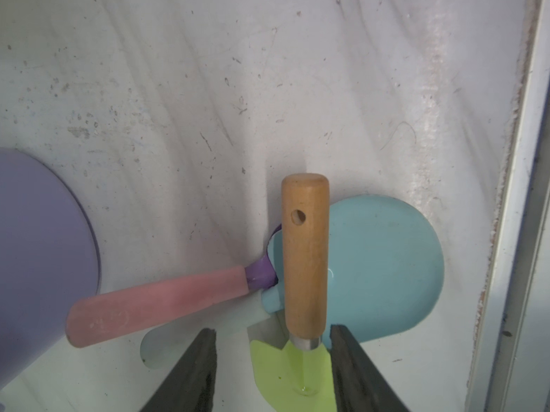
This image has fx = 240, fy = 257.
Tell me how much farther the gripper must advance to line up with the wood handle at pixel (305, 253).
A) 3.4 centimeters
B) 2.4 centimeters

B

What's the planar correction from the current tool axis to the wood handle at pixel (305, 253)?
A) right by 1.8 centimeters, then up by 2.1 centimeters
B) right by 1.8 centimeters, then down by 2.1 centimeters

A

